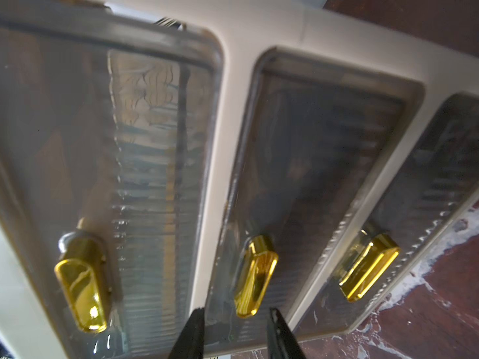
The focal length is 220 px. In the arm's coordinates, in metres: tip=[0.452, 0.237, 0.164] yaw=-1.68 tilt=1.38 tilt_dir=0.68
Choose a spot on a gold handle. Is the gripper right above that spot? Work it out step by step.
Gold handle: pixel (259, 259)
Going straight down, the gripper lands at: (472, 306)
Error right in the image ≈ 0.003 m
Error up in the image ≈ 0.024 m
Image right, in the arm's axes = (cos(yaw), sin(yaw)) = (cos(-1.68), sin(-1.68)) = (-0.109, -0.994)
Image up, in the arm's axes = (-sin(yaw), cos(yaw)) = (0.994, -0.109)
Move = error right × image right + error up × image up = 0.003 × (-0.109, -0.994) + 0.024 × (0.994, -0.109) = (0.024, -0.006) m
New position = tip + move = (0.452, 0.237) + (0.024, -0.006) = (0.476, 0.231) m
Distance to move = √(0.024² + (-0.006)²) = 0.025 m
Lined up (within 0.02 m)? 0.025 ≥ 0.02, so no
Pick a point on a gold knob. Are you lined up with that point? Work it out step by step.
Gold knob: pixel (373, 258)
Going straight down, the gripper lands at: (472, 306)
Error right in the image ≈ -0.002 m
Error up in the image ≈ 0.025 m
Image right, in the arm's axes = (cos(yaw), sin(yaw)) = (cos(-1.68), sin(-1.68)) = (-0.109, -0.994)
Image up, in the arm's axes = (-sin(yaw), cos(yaw)) = (0.994, -0.109)
Move = error right × image right + error up × image up = -0.002 × (-0.109, -0.994) + 0.025 × (0.994, -0.109) = (0.025, -0.001) m
New position = tip + move = (0.452, 0.237) + (0.025, -0.001) = (0.477, 0.236) m
Distance to move = √(0.025² + (-0.001)²) = 0.025 m
Lined up (within 0.02 m)? 0.025 ≥ 0.02, so no
